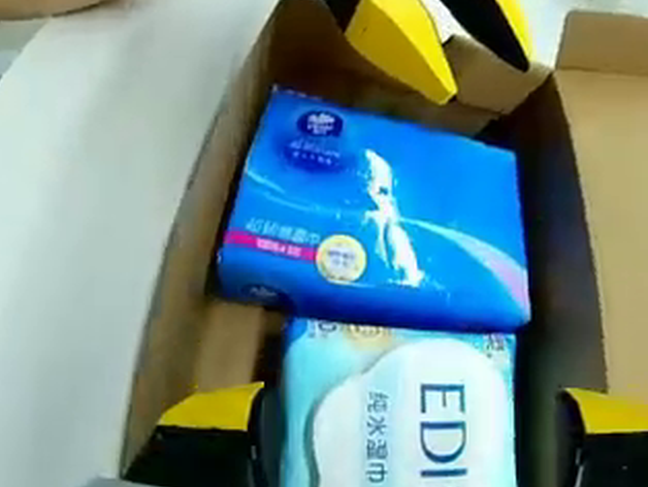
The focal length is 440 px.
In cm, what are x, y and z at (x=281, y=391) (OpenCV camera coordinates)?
(-1.7, 5.6, 15.7)

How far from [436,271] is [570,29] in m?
0.146

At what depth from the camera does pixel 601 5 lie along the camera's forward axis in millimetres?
462

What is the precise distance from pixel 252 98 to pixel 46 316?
15.6 cm

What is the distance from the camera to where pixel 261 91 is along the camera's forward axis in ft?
0.677

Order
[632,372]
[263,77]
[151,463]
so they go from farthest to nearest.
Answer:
[263,77] → [632,372] → [151,463]

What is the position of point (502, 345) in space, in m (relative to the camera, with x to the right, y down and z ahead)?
(0.074, 0.045, 0.171)

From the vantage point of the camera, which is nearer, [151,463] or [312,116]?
[151,463]

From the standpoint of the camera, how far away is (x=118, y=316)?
20.0cm

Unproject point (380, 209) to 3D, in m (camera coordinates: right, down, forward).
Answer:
(0.024, -0.014, 0.180)

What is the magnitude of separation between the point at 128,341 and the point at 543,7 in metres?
0.526

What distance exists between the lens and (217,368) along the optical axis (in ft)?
0.648

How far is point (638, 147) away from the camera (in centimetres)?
16.5

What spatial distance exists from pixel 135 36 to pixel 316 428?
295 mm

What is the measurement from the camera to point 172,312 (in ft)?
0.492

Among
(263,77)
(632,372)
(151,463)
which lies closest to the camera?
(151,463)

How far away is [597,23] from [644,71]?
4.5cm

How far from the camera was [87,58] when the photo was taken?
0.265 metres

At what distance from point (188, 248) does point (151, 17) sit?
24.1 cm

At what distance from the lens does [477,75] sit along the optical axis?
21.1 cm

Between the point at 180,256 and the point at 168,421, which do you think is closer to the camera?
the point at 168,421

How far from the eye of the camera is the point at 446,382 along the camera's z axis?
151 mm

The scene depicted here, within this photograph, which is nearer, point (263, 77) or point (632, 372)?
point (632, 372)
